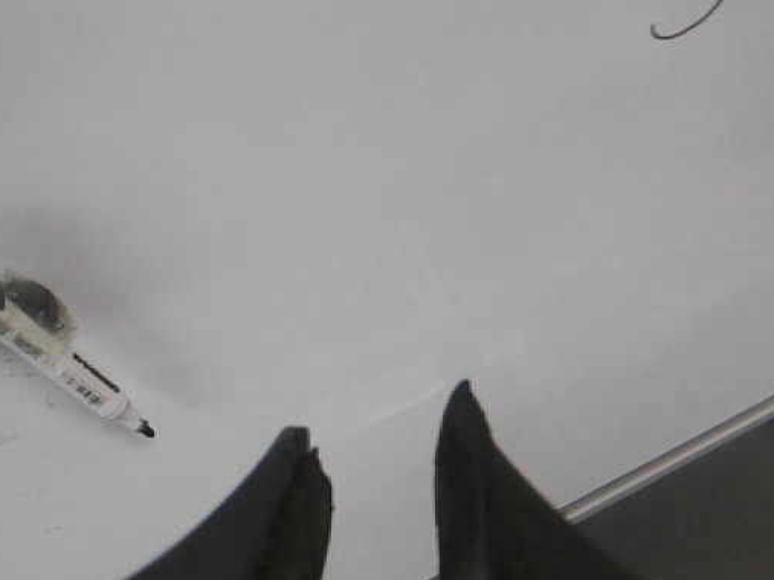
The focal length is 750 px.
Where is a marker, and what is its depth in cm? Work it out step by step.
Position in the image: (20, 312)
Opposite edges: (16, 351), (54, 298)
Span in pixels = sqrt((54 - 16)^2 + (351 - 298)^2) = 65 px
True span ≈ 2.9 cm
Depth = focal length * true span / span in pixels = 750 * 2.9 / 65 = 33.5 cm
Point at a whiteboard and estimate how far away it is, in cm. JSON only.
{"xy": [315, 200], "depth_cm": 36.3}
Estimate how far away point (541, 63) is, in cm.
37.6
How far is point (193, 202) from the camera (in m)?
0.344
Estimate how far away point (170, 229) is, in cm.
34.5
